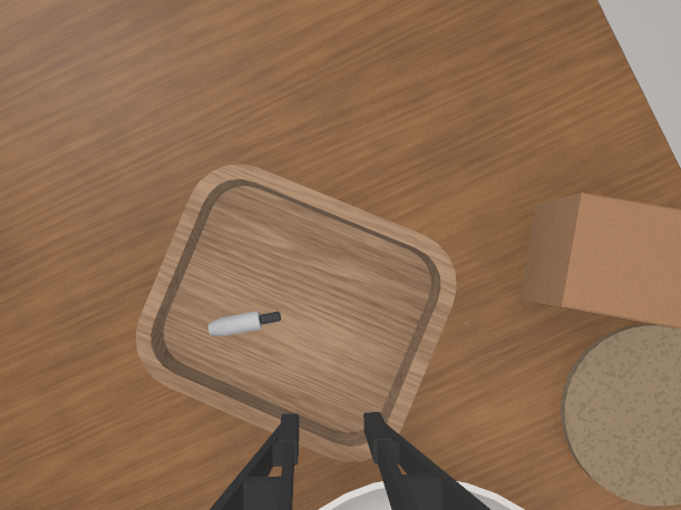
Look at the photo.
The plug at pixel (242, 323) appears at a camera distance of 8.9 in.
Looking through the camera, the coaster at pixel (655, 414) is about 9.7 in away.
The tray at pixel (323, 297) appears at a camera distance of 9.4 in.
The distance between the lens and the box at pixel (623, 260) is 8.2 in.
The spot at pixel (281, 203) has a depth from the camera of 9.4 in.
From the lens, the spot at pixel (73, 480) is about 9.1 in away.
